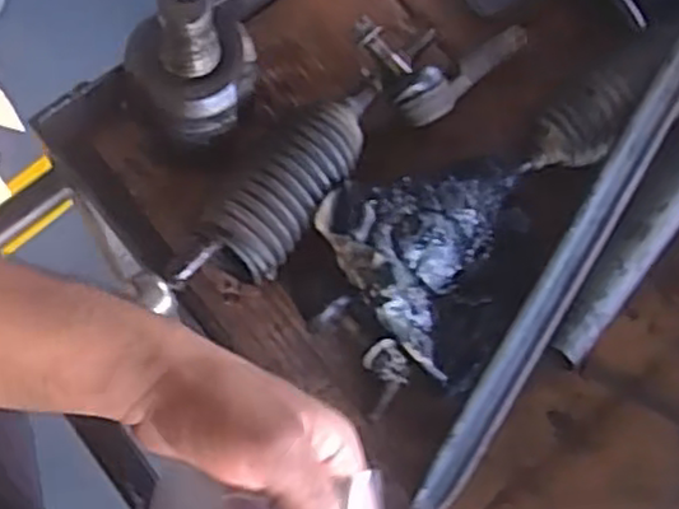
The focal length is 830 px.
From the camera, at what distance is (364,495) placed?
38.0cm

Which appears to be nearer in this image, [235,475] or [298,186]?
[235,475]

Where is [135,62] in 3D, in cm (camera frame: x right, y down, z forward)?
(-12.7, -11.9, 50.9)

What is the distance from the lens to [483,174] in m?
0.568

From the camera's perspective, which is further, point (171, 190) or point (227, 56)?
point (171, 190)

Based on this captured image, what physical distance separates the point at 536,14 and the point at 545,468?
0.344 m

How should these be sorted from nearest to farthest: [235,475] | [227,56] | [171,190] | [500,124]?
[235,475], [227,56], [171,190], [500,124]

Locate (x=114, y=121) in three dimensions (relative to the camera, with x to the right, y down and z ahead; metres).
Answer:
(-0.159, -0.094, 0.578)

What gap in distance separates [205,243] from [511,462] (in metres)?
0.242

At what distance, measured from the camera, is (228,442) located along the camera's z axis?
331mm

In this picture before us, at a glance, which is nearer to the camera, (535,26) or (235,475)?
(235,475)

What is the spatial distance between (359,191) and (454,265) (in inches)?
3.09

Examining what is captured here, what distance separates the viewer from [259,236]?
1.692 feet

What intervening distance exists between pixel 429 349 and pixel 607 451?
0.434 ft

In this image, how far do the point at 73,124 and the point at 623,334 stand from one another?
1.331 feet

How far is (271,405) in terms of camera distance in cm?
34.2

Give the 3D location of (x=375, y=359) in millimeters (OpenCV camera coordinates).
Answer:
(21, 63, 509)

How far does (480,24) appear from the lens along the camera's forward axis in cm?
64.6

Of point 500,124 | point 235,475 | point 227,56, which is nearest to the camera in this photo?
point 235,475

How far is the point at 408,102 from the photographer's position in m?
0.582

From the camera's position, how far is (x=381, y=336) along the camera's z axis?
0.513 m

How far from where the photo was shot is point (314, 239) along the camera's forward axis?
0.533 meters

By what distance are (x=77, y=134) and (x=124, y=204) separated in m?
0.061
